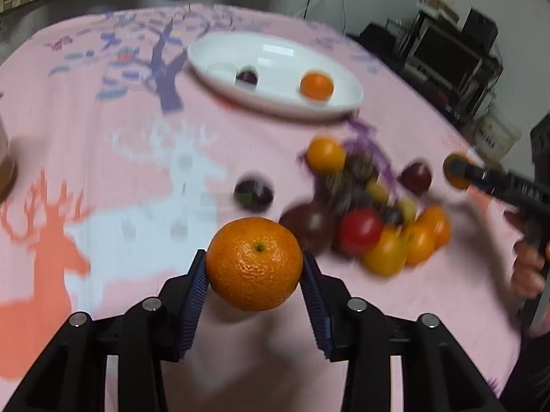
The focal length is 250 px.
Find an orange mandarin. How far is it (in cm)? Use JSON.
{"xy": [255, 263], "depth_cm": 9.9}
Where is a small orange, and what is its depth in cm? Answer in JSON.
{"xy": [316, 85], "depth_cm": 29.8}
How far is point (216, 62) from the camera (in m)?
0.332
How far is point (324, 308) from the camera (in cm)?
7.5
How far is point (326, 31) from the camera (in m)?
0.655
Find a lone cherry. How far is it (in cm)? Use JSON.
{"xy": [253, 193], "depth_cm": 18.1}
